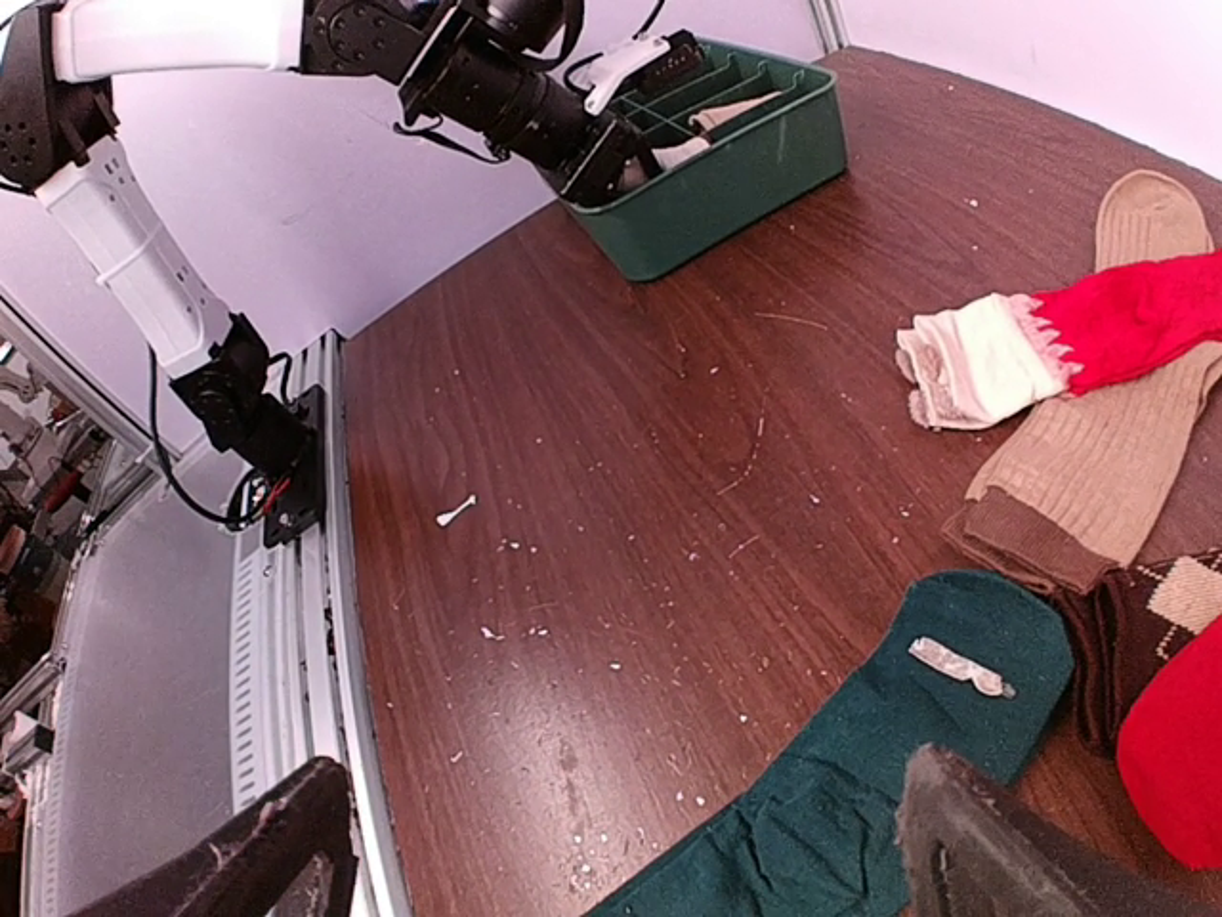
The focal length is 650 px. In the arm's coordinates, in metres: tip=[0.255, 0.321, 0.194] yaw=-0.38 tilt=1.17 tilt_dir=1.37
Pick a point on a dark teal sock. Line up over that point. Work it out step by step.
Dark teal sock: at (804, 845)
Where the gripper would land: (799, 863)
Offset right in the picture ~ 0.003 m
Offset up in the picture ~ 0.006 m
Picture right, in the arm's axes = (cos(yaw), sin(yaw)) = (cos(-0.38), sin(-0.38)) = (0.929, -0.371)
Picture up, in the arm's axes = (-sin(yaw), cos(yaw)) = (0.371, 0.929)
Move = offset right * picture right + offset up * picture up = 0.003 * (0.929, -0.371) + 0.006 * (0.371, 0.929) = (0.005, 0.004) m
New position = tip + move = (0.255, 0.321) + (0.005, 0.004) = (0.260, 0.325) m
Distance to move = sqrt(0.005**2 + 0.004**2) = 0.006 m
Lined up to begin with (within 0.02 m)? 0.006 < 0.02, so yes
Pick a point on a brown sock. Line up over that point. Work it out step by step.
Brown sock: at (1062, 507)
Where the gripper would land: (799, 863)
Offset right in the picture ~ 0.145 m
Offset up in the picture ~ 0.122 m
Picture right, in the arm's axes = (cos(yaw), sin(yaw)) = (cos(-0.38), sin(-0.38)) = (0.929, -0.371)
Picture up, in the arm's axes = (-sin(yaw), cos(yaw)) = (0.371, 0.929)
Move = offset right * picture right + offset up * picture up = 0.145 * (0.929, -0.371) + 0.122 * (0.371, 0.929) = (0.180, 0.060) m
New position = tip + move = (0.255, 0.321) + (0.180, 0.060) = (0.435, 0.381) m
Distance to move = sqrt(0.180**2 + 0.060**2) = 0.190 m
Lined up to begin with (within 0.02 m)? 0.190 >= 0.02, so no
